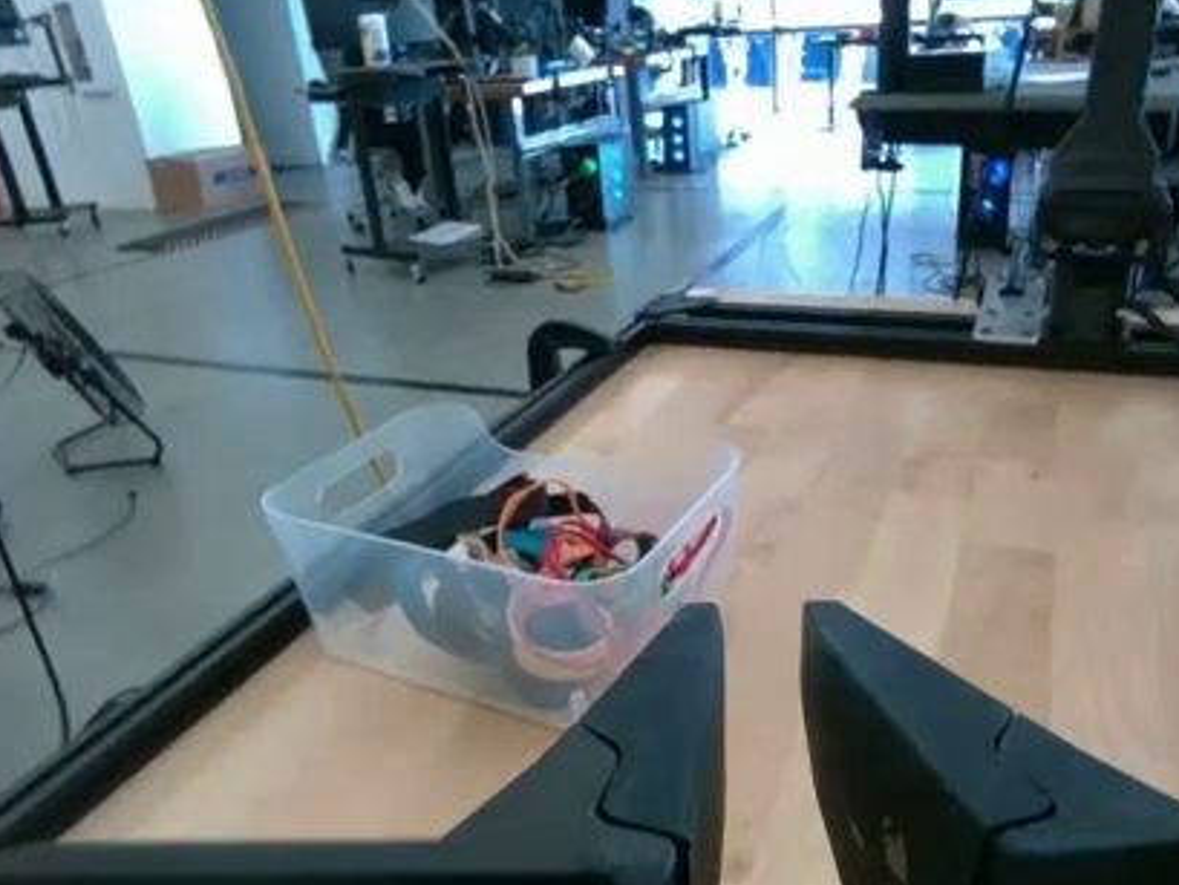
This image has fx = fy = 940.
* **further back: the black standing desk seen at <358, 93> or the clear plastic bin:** black standing desk
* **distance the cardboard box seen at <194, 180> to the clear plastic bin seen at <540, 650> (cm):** 621
